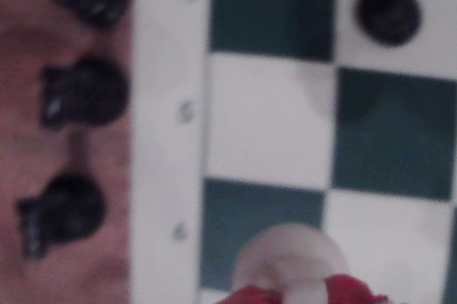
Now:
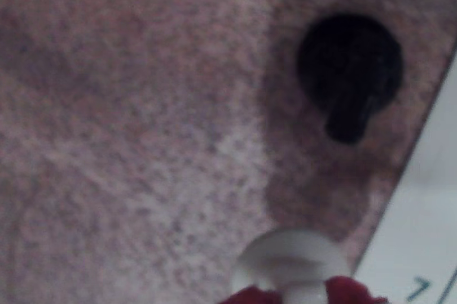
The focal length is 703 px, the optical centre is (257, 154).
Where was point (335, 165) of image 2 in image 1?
[90, 268]
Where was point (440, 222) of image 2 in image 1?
[165, 289]
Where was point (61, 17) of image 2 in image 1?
out of view
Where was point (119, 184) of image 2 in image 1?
out of view
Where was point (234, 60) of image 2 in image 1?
[14, 221]
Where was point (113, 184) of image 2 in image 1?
out of view
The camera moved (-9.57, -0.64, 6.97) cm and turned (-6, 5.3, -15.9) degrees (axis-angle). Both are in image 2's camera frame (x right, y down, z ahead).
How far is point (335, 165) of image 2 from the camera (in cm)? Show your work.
Match in image 1: (90, 268)
Lens distortion: too large to triangulate
Depth by eye ≈ 14.6 cm
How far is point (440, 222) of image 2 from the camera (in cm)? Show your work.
Match in image 1: (165, 289)
Lens distortion: too large to triangulate
Depth by eye ≈ 14.6 cm
